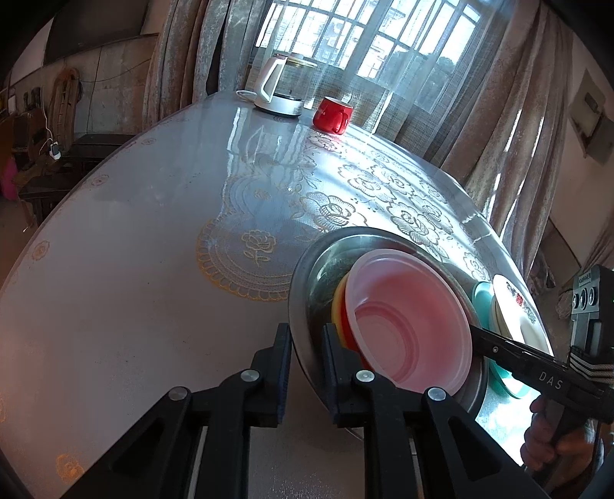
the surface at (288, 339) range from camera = 4.2 in.
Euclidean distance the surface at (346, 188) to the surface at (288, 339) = 11.8 in.
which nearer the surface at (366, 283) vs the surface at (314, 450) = The surface at (314, 450).
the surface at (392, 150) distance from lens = 25.6 in.
